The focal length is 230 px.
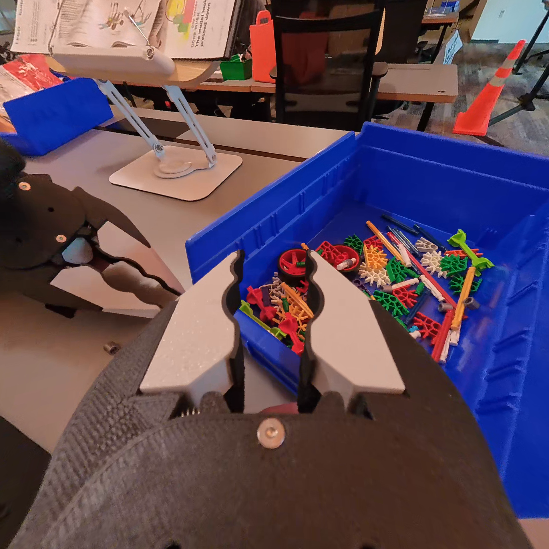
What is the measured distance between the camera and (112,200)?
400mm

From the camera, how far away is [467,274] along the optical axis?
0.803ft

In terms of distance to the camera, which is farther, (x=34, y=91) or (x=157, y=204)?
(x=34, y=91)

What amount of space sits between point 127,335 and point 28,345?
3.96 inches

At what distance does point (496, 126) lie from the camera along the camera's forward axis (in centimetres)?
253.2

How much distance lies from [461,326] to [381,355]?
0.210 metres

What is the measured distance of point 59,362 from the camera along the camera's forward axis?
0.728 feet

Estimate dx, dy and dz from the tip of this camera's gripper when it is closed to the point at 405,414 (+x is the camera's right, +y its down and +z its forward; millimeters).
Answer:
(32, 49, -96)

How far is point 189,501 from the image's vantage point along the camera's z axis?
4.0 centimetres

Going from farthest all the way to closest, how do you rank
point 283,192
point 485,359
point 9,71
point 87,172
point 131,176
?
point 9,71 > point 87,172 > point 131,176 > point 283,192 > point 485,359

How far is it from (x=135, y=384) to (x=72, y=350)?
0.238 metres

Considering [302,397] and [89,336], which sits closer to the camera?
[302,397]

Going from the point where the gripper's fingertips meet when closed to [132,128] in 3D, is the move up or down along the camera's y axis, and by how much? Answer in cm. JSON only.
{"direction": "up", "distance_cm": 37.6}

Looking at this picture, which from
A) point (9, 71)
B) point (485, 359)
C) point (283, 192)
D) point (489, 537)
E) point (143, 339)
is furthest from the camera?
point (9, 71)

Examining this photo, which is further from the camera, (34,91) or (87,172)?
(34,91)

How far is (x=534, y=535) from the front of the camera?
0.138 m

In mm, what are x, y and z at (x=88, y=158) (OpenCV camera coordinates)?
(-417, -260, 516)

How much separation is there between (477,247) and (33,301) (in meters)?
0.536

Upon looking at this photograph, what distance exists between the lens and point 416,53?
2616 mm

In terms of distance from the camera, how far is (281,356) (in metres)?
0.161

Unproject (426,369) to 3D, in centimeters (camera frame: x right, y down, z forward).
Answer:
(4.4, 2.8, 6.7)

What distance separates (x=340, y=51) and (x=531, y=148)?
2397 millimetres

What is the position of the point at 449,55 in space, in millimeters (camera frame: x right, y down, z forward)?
(2054, -2566, 2696)

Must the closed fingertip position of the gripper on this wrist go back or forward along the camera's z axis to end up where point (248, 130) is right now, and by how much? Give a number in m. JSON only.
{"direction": "forward", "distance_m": 0.414}

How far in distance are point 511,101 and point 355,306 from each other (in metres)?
4.739

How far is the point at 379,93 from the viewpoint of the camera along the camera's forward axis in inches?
50.23

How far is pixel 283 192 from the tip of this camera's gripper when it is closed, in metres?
0.096
